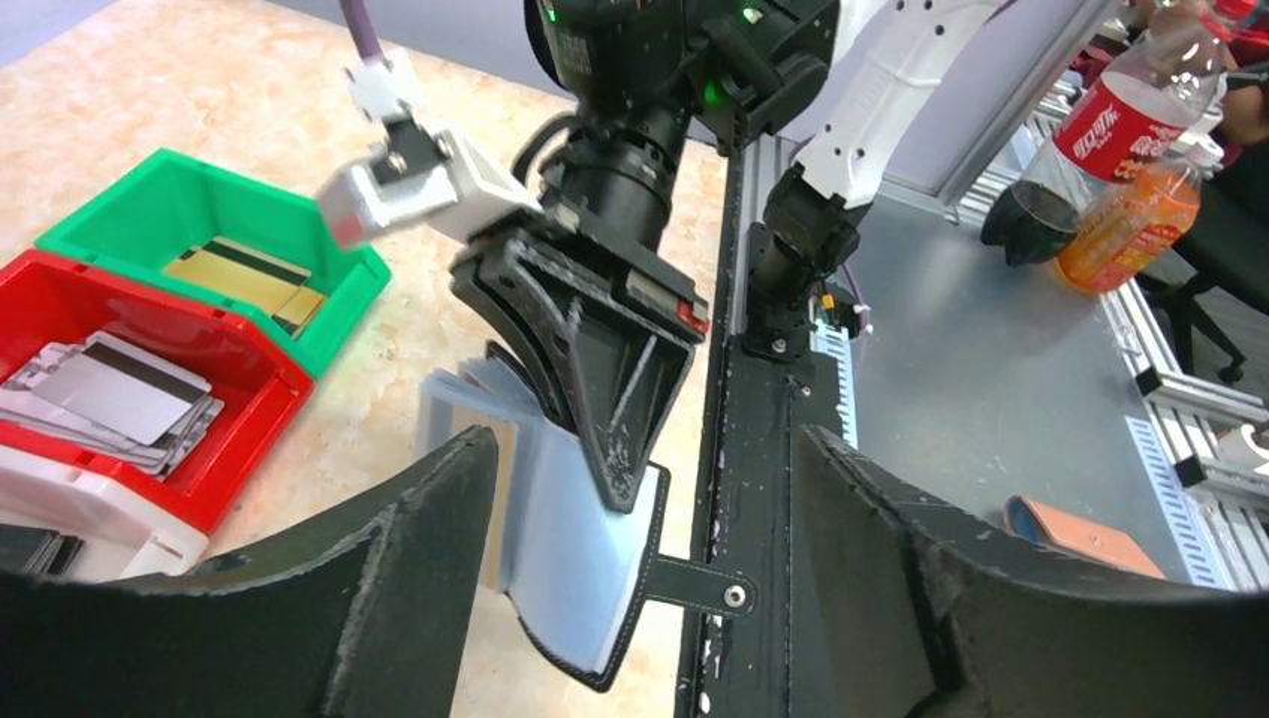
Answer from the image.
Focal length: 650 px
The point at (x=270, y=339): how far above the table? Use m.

0.066

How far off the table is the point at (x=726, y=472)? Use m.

0.000

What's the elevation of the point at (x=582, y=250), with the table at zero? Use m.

0.268

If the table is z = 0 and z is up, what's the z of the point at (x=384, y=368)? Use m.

0.000

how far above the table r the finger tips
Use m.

0.321

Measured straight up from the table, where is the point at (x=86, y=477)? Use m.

0.081

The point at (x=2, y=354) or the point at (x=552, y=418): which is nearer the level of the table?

point at (x=2, y=354)

